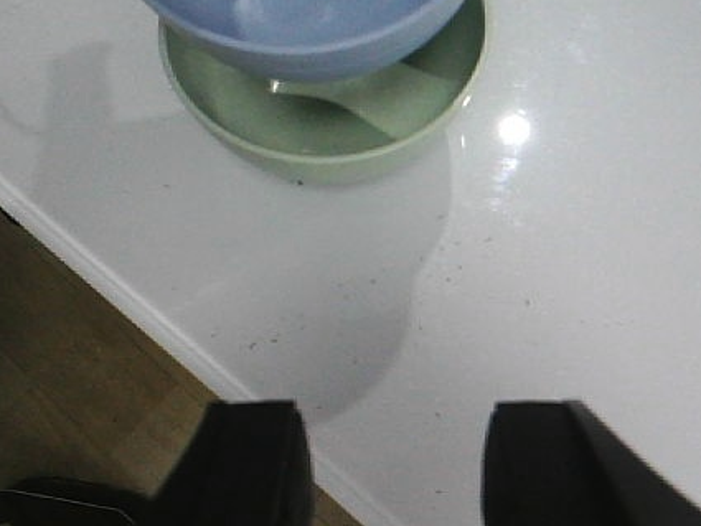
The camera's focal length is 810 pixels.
Input: Compare the spot at pixel (x=51, y=398) with the spot at pixel (x=225, y=116): which one is closer to the camera?
Output: spot at pixel (x=225, y=116)
Input: Check whether the distance from the camera to the spot at pixel (x=688, y=272) is below 20cm.
Output: nope
Input: Can you tell me whether the spot at pixel (x=596, y=73) or the spot at pixel (x=320, y=408) is closer to the camera?
Output: spot at pixel (x=320, y=408)
Input: Guess how far the spot at pixel (x=650, y=164) is from the lens. Give it in cm. Leave out the unit.
Output: 36.3
Input: I need the actual distance from the spot at pixel (x=650, y=164) to the spot at pixel (x=688, y=272), not the on-screen one. Give it in cm. Leave out the unit.
Output: 5.4
Input: Distance between the spot at pixel (x=596, y=73) and the spot at pixel (x=225, y=116) please
Give it in cm. Leave out the unit.
Output: 17.7
Input: Does the spot at pixel (x=259, y=289) sit beyond the 20cm mark from the camera?
Output: yep
